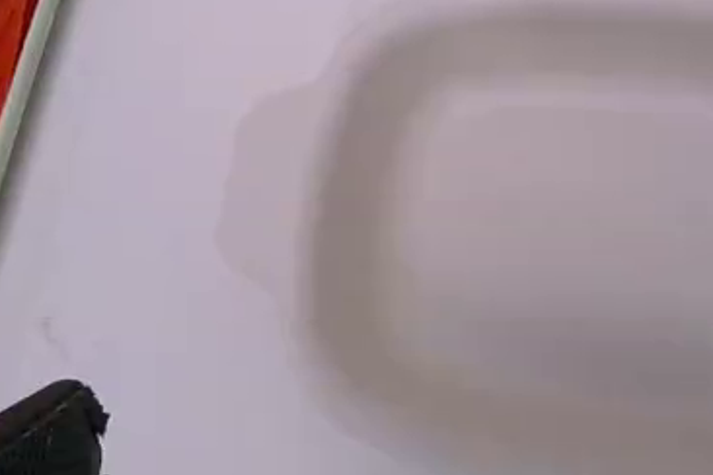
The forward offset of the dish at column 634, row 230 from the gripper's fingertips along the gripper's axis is 14.2 cm.
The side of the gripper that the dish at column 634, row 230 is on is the right.
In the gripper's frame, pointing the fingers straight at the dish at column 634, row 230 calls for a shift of 5.5 cm right and 6.3 cm down.
